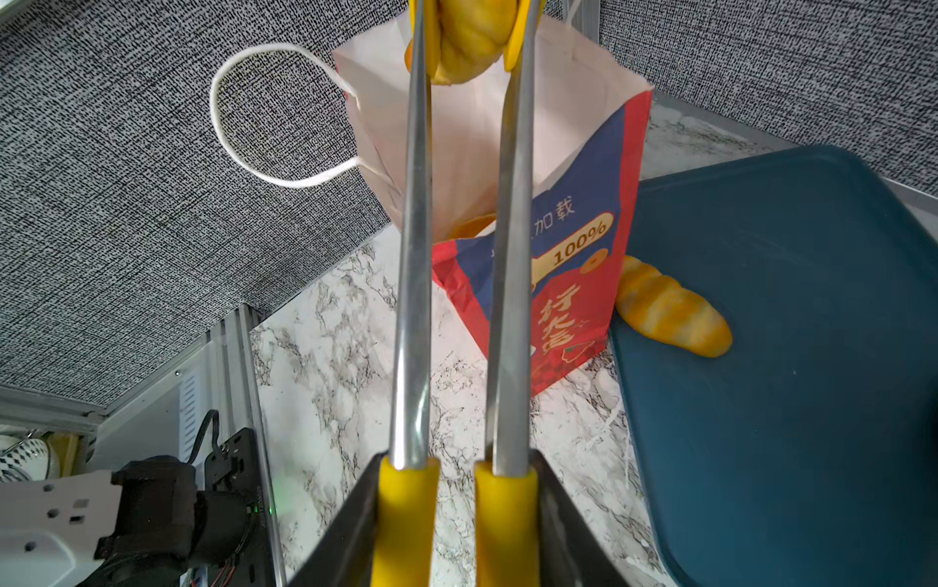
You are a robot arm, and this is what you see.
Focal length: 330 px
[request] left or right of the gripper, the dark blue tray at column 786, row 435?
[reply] right
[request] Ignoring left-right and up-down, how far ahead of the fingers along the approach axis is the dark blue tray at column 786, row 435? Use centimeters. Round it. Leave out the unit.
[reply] 12
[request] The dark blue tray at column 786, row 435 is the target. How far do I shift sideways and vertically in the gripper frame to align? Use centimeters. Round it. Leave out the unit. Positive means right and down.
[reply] 26, 13
